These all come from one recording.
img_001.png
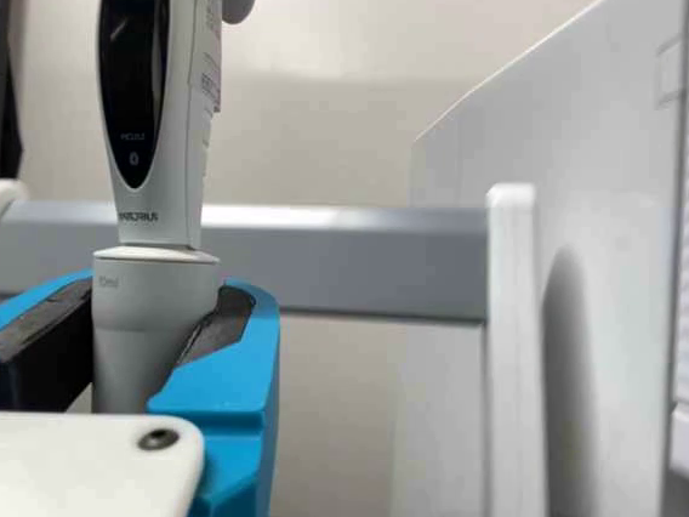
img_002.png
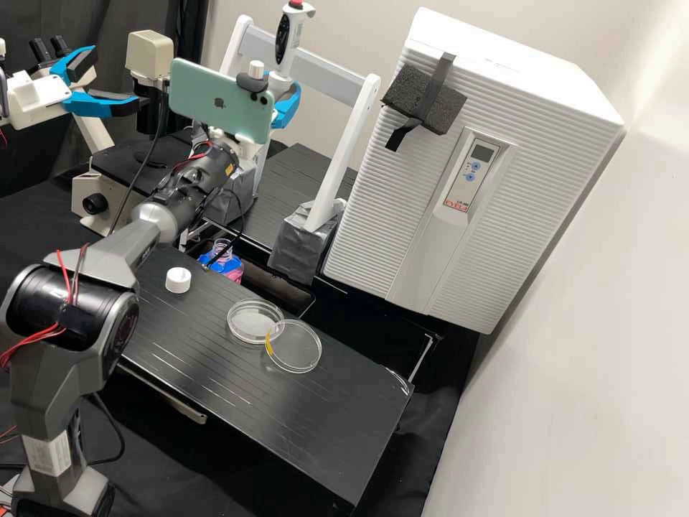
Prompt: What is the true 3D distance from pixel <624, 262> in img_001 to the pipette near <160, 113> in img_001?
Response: 182mm

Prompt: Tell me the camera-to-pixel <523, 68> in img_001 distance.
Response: 302mm

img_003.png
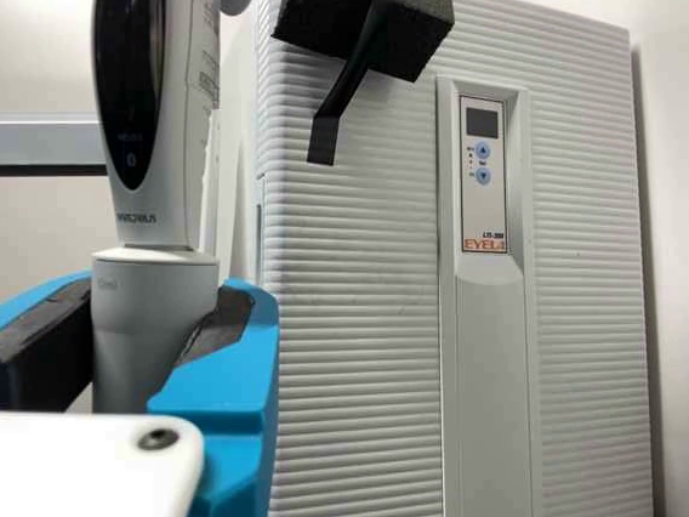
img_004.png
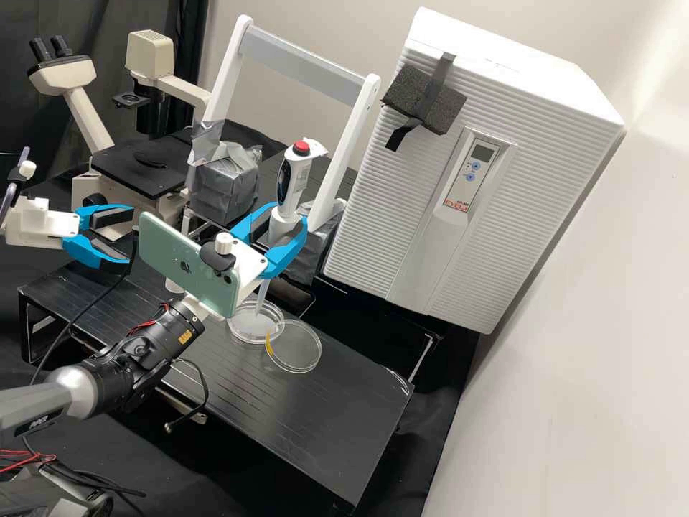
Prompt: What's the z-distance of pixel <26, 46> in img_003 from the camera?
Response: 1107mm

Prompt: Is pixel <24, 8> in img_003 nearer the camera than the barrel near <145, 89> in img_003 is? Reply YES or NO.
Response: NO

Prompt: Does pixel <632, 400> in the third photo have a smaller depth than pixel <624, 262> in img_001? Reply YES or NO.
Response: NO

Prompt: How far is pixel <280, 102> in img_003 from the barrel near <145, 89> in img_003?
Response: 262mm

